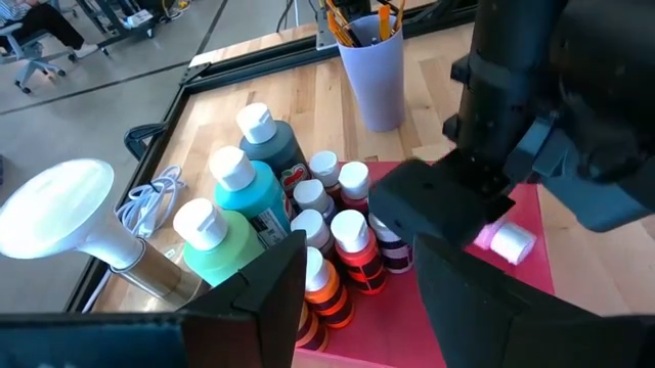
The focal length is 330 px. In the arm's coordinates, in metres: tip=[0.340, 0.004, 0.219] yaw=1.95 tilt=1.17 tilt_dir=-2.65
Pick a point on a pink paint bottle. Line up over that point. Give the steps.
Pink paint bottle: pixel (504, 238)
Going straight down, the gripper lands: below the image
Gap right in the image ≈ 0.088 m
Gap up in the image ≈ 0.088 m
Image right, in the arm's axes = (cos(yaw), sin(yaw)) = (cos(1.95), sin(1.95)) = (-0.370, 0.929)
Image up, in the arm's axes = (-sin(yaw), cos(yaw)) = (-0.929, -0.370)
Move = gap right * image right + gap up * image up = 0.088 * (-0.370, 0.929) + 0.088 * (-0.929, -0.370) = (-0.114, 0.049) m
New position = tip + move = (0.340, 0.004) + (-0.114, 0.049) = (0.226, 0.053) m
Length of the move = sqrt((-0.114)^2 + 0.049^2) = 0.124 m
Already lined up (within 0.02 m)? 0.124 >= 0.02, so no
